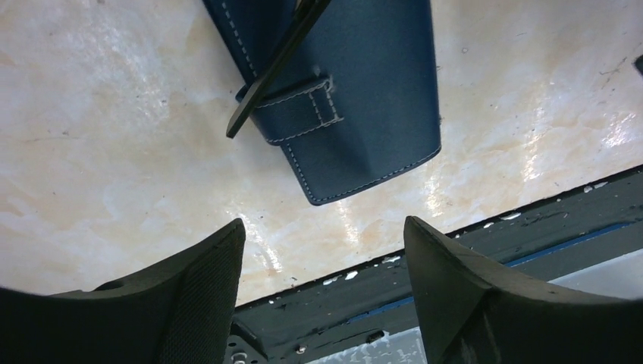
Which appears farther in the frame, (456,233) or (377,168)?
(456,233)

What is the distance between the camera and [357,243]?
8.85 inches

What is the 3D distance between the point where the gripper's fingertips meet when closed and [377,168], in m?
0.04

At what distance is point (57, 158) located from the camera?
143mm

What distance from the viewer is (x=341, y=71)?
0.12 meters

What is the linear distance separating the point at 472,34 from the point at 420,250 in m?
0.10

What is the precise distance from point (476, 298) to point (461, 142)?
126 mm

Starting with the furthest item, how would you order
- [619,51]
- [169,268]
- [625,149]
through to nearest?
[625,149] > [619,51] > [169,268]

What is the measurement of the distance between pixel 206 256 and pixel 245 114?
2.22 inches

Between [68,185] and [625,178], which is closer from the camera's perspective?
[68,185]

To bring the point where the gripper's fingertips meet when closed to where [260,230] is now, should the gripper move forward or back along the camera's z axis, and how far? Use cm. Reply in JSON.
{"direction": "forward", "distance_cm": 4.9}

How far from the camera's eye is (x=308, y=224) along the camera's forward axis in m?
0.20

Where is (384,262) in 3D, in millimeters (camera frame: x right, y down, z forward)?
(43, 59, 244)

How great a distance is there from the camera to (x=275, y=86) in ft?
0.39

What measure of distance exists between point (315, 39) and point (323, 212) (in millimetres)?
110

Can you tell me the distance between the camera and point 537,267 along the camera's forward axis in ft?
0.94

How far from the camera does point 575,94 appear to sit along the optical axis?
7.04 inches

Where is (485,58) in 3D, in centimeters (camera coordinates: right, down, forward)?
(7.5, -5.9, 15.4)

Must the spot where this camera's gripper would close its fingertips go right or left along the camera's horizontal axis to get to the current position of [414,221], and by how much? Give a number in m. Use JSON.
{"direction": "right", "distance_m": 0.036}

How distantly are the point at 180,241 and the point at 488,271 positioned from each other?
166 mm

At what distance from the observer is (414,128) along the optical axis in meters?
0.14

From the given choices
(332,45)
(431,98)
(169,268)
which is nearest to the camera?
(169,268)

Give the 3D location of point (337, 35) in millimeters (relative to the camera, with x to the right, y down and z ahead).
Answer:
(4, -50, 112)

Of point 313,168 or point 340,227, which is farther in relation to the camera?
point 340,227

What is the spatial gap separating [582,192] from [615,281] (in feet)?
0.62

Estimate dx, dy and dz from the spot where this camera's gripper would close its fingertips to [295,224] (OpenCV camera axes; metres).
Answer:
(-0.019, 0.006, 0.051)

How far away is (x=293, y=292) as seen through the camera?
0.811 feet
